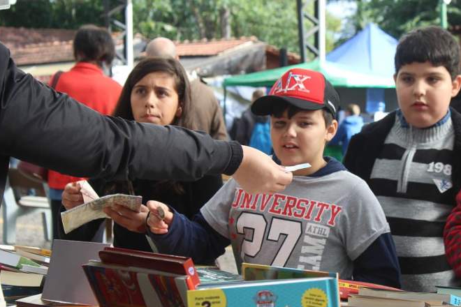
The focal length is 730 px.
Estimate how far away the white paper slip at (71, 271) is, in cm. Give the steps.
Edges: (78, 241), (67, 303)
True size ≈ 16.1 cm
Apparent size = √((78 - 67)² + (303 - 241)²) = 63 px
Distance = focal length × true size / apparent size = 730 × 16.1 / 63 = 186.6 cm
